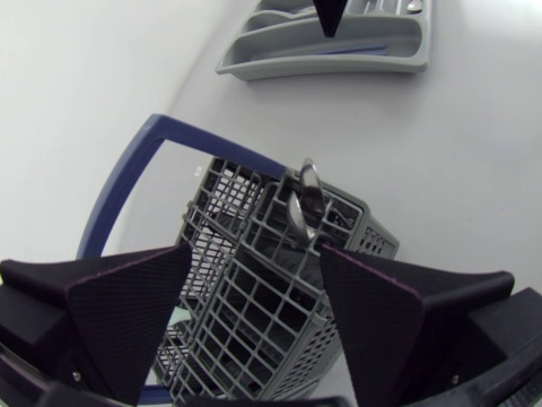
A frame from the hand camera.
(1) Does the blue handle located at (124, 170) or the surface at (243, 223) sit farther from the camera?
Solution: the surface at (243, 223)
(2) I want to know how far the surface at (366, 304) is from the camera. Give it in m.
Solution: 0.065 m
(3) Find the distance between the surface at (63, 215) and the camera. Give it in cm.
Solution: 49.4 cm
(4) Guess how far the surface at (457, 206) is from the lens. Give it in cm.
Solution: 18.6 cm
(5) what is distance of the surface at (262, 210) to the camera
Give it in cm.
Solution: 16.8 cm
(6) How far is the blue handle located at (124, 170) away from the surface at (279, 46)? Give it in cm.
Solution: 40.0 cm
